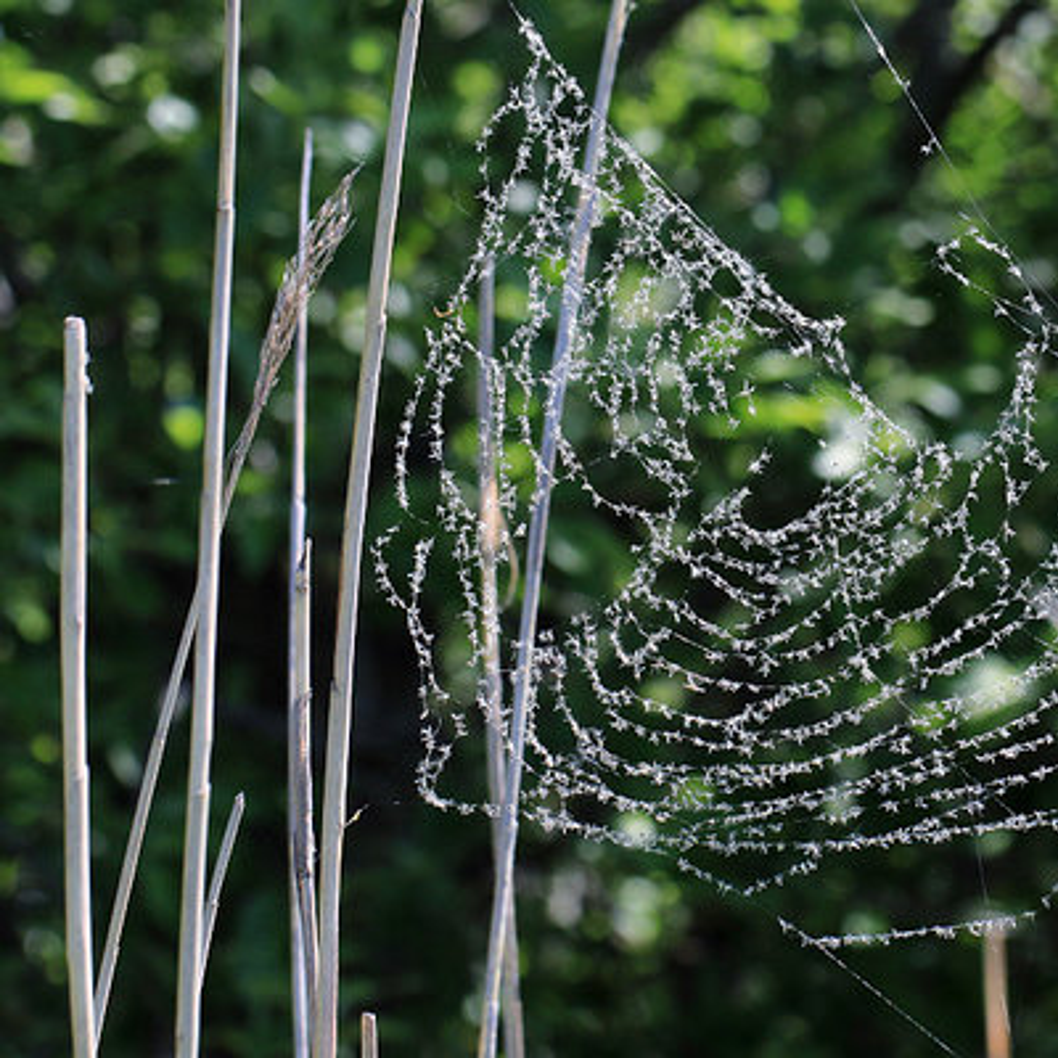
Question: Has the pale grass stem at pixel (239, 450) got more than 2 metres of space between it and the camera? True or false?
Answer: false

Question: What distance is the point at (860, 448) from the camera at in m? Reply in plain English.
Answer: Around 1.48 metres.

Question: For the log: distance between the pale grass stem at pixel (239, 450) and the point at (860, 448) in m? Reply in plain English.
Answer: About 0.52 metres apart.

